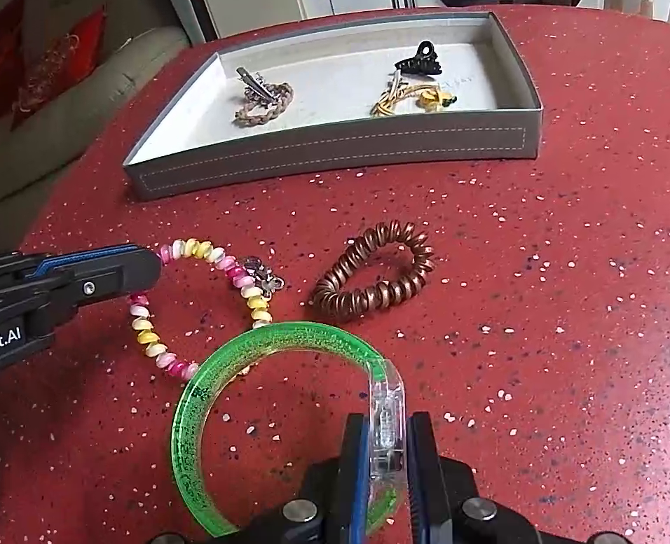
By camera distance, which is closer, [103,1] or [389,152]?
[389,152]

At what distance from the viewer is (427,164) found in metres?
0.26

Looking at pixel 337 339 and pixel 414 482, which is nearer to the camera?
pixel 414 482

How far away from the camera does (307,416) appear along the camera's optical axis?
17.5 cm

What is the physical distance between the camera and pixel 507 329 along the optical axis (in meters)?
0.18

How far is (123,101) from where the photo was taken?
89.3 centimetres

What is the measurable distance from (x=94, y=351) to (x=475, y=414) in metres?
0.22

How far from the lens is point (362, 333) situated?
0.19 metres

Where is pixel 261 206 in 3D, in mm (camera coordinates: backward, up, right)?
(-272, 42, -48)

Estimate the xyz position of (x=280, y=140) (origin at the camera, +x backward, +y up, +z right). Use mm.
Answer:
(-262, 83, -35)

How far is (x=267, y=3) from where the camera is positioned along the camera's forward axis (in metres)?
0.98

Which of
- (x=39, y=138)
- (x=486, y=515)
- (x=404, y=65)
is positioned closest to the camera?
(x=486, y=515)

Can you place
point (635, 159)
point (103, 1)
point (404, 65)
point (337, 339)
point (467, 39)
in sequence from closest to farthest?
point (337, 339)
point (635, 159)
point (404, 65)
point (467, 39)
point (103, 1)

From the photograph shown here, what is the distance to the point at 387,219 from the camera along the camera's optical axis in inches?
9.35

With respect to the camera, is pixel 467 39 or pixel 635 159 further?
pixel 467 39

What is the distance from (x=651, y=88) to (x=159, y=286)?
1.383ft

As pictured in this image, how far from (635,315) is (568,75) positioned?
0.25 m

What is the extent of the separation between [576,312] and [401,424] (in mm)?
114

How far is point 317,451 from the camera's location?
165 millimetres

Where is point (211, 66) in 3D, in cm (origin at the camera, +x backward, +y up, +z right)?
(-41.2, 22.0, -13.6)

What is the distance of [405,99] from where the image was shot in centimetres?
31.2

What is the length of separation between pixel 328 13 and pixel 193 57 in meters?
0.86

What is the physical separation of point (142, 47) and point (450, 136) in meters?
1.07
